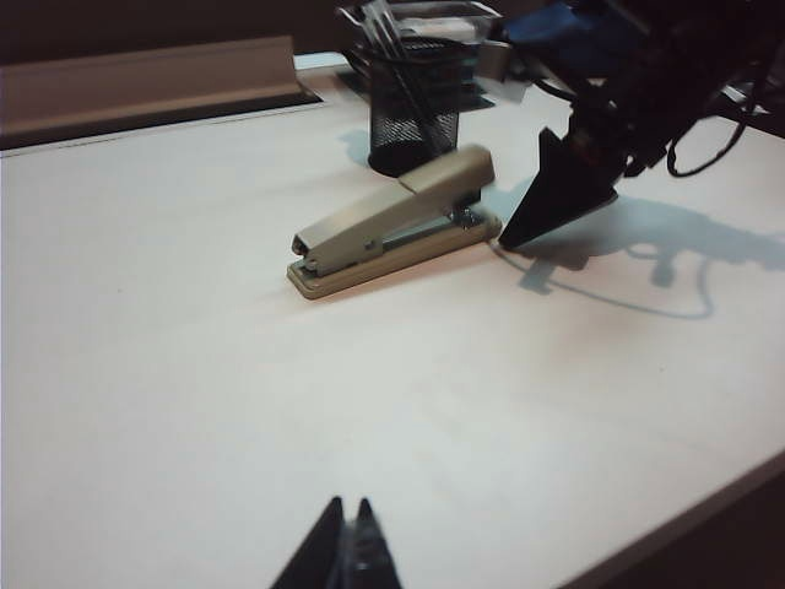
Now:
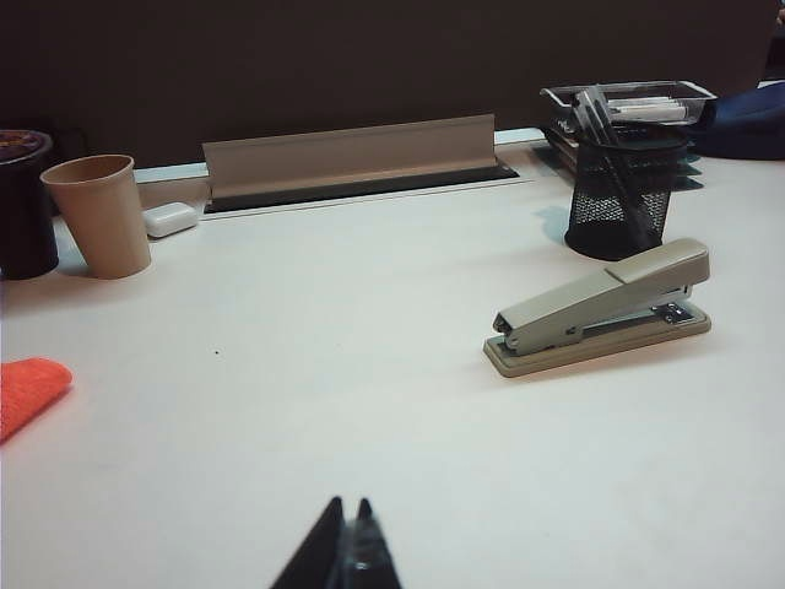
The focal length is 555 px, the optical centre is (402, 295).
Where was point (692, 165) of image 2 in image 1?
[482, 83]
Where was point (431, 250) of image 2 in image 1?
[229, 182]
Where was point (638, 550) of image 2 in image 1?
[434, 438]
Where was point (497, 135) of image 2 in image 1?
[298, 59]
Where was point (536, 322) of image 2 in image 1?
[332, 239]
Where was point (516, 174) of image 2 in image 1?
[320, 100]
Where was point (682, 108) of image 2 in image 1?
[472, 28]
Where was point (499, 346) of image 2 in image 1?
[301, 270]
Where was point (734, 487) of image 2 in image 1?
[518, 368]
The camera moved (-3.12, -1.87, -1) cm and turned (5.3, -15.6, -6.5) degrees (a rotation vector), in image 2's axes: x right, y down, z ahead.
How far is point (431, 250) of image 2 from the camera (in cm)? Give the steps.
In image 1: (229, 182)
Lens distortion: small
With the camera's turn undone = (229, 182) rotated by (-5.3, 15.6, 6.5) degrees = (397, 229)
Disparity in x = 397 - 431 = -34 px
Pixels from centre = 397 - 402 = -5 px
Depth = (focal length * move right - pixels from centre * move ahead) / disparity = (555 * (-3.12) - (-5) * (-1)) / (-34) = (-1731.6 - 5) / (-34) = -1736.6 / (-34) = 51.1 cm
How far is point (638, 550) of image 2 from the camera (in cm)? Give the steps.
In image 1: (434, 438)
Lens distortion: small
With the camera's turn undone = (434, 438) rotated by (-5.3, 15.6, 6.5) degrees = (574, 516)
Disparity in x = 574 - 638 = -64 px
Pixels from centre = 574 - 402 = 172 px
Depth = (focal length * move right - pixels from centre * move ahead) / disparity = (555 * (-3.12) - 172 * (-1)) / (-64) = (-1731.6 - (-172)) / (-64) = -1559.6 / (-64) = 24.4 cm
